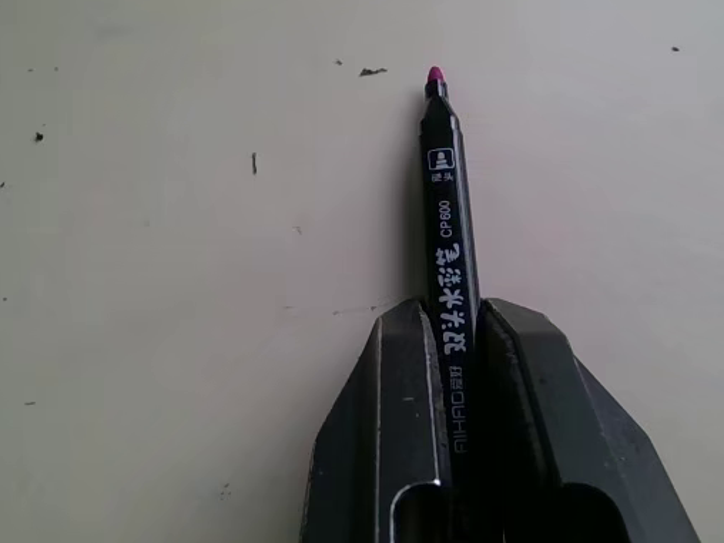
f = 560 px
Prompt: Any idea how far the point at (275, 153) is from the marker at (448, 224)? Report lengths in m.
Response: About 0.045 m.

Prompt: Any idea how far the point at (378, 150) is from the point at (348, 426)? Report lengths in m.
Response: About 0.073 m.

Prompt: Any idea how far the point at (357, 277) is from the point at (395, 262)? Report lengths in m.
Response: About 0.008 m.

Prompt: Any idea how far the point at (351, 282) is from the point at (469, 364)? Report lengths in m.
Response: About 0.032 m.

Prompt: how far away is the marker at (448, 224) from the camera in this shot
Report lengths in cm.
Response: 10.3 cm from the camera.

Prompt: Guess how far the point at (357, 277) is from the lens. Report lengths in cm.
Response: It's 11.2 cm away.

